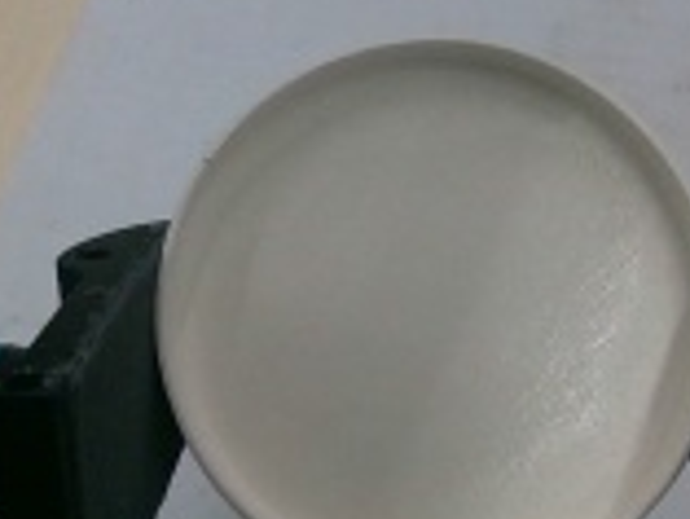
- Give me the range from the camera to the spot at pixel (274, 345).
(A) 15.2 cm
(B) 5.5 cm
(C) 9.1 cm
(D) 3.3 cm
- (C) 9.1 cm
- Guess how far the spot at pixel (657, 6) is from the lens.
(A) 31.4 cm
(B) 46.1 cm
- (B) 46.1 cm
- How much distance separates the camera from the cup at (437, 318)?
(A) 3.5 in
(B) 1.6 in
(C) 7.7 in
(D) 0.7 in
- (A) 3.5 in
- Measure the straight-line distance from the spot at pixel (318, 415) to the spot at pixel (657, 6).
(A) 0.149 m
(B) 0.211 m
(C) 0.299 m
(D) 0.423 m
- (D) 0.423 m
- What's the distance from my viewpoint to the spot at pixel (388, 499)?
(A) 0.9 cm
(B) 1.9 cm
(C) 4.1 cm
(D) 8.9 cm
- (D) 8.9 cm
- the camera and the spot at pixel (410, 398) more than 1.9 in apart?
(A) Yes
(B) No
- (A) Yes
